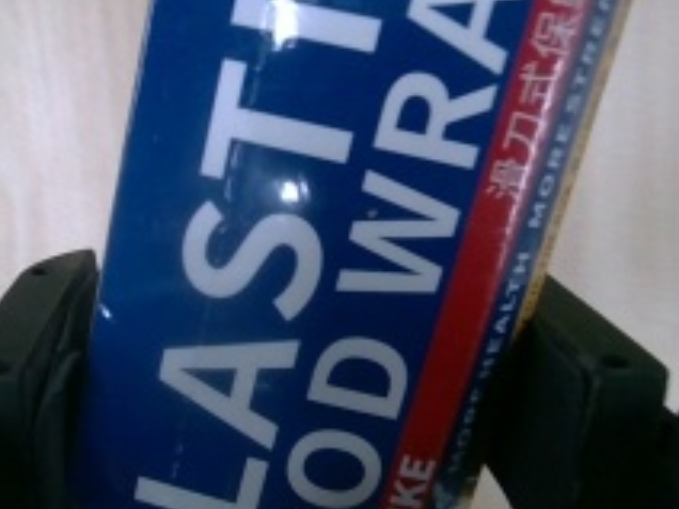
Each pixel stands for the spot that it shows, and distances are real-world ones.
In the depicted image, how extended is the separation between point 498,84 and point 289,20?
0.020m

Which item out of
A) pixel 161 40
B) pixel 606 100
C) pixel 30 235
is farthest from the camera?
pixel 606 100

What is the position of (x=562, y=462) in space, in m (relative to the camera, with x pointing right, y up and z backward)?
(0.022, -0.021, -0.076)

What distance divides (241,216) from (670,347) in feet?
0.657

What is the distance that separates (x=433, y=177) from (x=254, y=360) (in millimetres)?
25

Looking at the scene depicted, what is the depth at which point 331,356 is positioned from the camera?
7.1 cm

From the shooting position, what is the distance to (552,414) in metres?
0.078

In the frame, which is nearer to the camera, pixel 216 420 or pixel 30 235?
pixel 216 420

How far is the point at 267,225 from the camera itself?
68mm

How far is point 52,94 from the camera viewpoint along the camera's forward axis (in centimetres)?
19.8

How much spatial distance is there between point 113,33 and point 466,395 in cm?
17.2

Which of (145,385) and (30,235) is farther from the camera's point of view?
(30,235)

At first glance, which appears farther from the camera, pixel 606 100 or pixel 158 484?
pixel 606 100

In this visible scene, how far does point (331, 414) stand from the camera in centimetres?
7.2

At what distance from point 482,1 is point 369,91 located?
12 mm

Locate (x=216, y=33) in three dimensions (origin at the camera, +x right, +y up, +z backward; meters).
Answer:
(-0.012, 0.021, -0.064)

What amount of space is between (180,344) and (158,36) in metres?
0.031

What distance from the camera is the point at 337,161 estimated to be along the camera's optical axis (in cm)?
6.7

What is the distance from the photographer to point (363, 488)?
0.245 feet

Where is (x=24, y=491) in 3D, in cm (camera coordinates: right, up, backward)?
(-3.2, -2.4, -6.6)

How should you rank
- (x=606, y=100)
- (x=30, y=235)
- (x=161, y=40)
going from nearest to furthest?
(x=161, y=40), (x=30, y=235), (x=606, y=100)

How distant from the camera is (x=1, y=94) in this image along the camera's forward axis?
0.195 m

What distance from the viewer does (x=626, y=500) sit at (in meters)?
0.076
